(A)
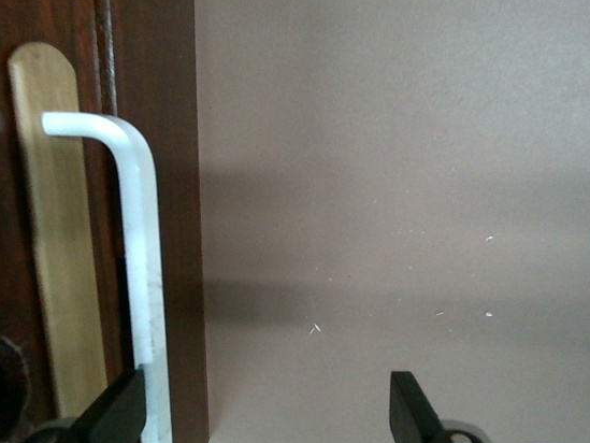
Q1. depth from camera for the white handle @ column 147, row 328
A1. 0.144 metres.

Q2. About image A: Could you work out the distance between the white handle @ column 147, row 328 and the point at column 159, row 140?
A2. 0.110 metres.

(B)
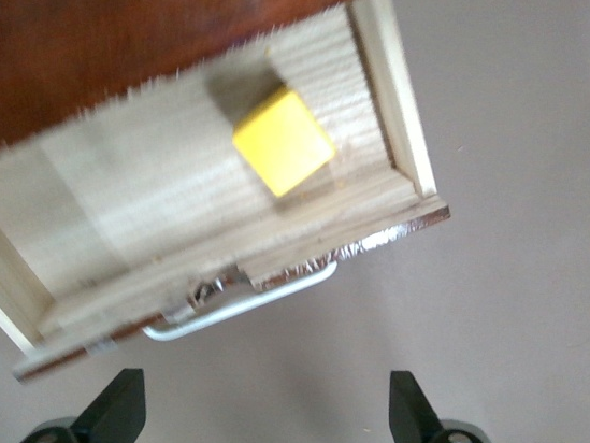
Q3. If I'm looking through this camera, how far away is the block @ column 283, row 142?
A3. 0.261 metres.

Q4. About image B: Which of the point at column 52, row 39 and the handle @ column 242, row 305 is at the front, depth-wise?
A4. The point at column 52, row 39.

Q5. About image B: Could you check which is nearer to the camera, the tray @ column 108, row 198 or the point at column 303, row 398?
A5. The tray @ column 108, row 198.

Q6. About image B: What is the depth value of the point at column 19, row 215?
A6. 0.311 metres.

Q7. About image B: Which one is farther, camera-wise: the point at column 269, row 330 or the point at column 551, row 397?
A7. The point at column 551, row 397.

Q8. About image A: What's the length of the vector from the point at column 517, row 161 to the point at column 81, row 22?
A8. 0.247 metres.

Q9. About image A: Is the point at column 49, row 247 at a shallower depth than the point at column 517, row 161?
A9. Yep.

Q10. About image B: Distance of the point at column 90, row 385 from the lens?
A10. 0.516 metres.

